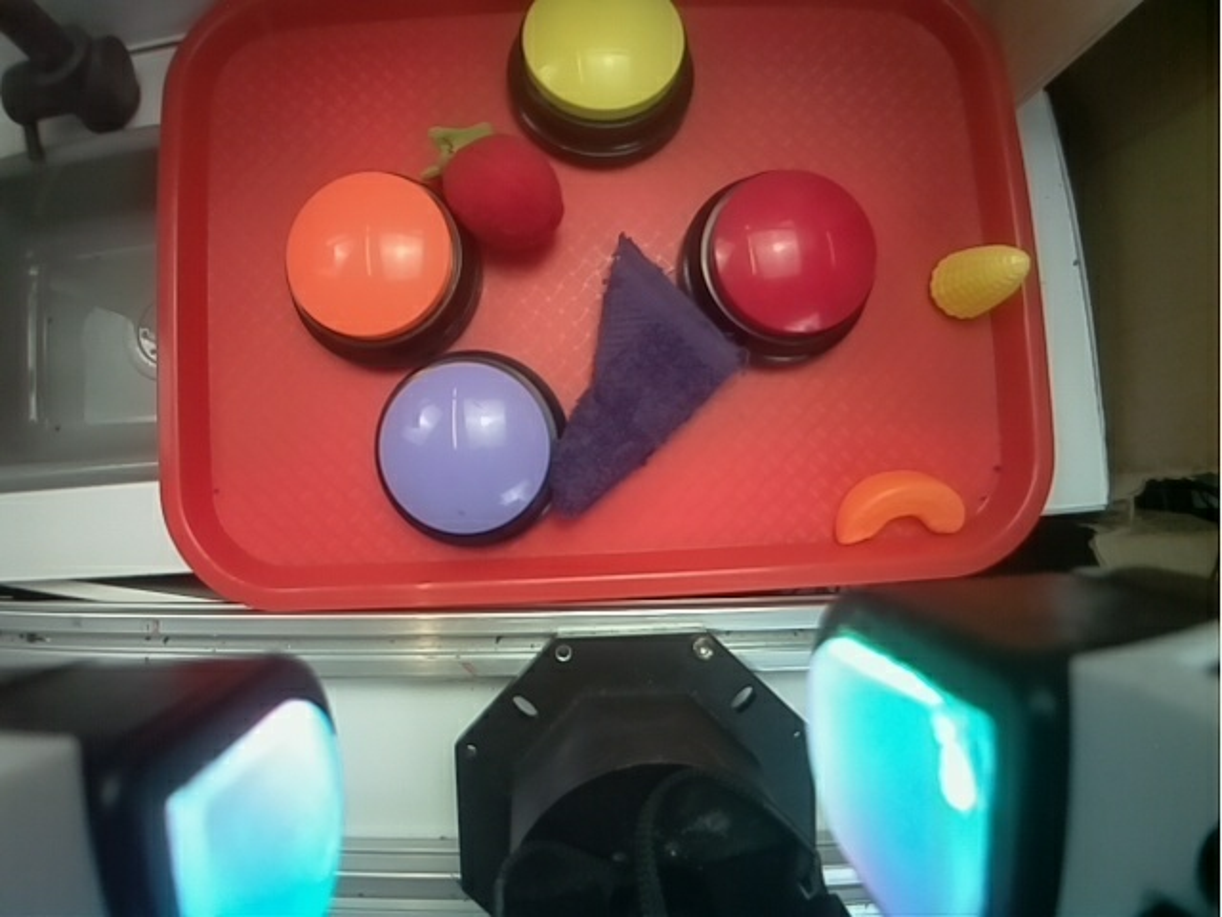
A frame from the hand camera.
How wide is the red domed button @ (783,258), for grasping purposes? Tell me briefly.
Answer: Something like 7.3 cm.
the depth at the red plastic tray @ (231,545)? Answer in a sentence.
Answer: Its depth is about 28.1 cm.
